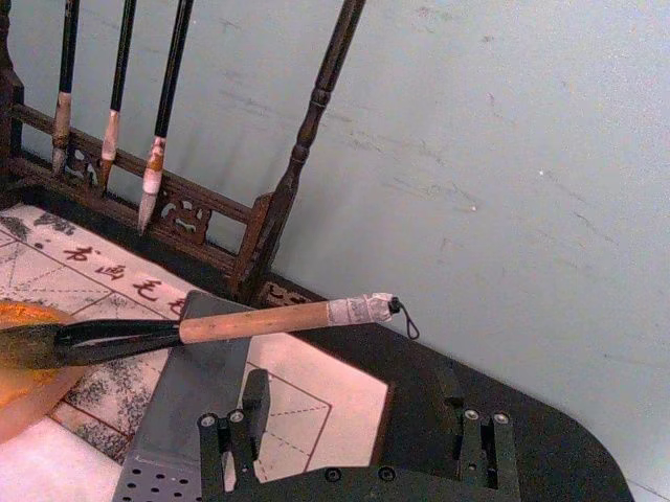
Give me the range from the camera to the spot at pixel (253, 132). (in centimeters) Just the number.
41.9
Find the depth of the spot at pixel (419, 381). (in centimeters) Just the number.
38.7
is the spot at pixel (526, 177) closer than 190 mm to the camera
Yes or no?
No.
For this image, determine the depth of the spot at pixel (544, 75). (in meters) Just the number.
0.333
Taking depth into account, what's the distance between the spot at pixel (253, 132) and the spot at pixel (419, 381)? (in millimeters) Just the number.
294
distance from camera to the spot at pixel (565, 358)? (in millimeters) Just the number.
412
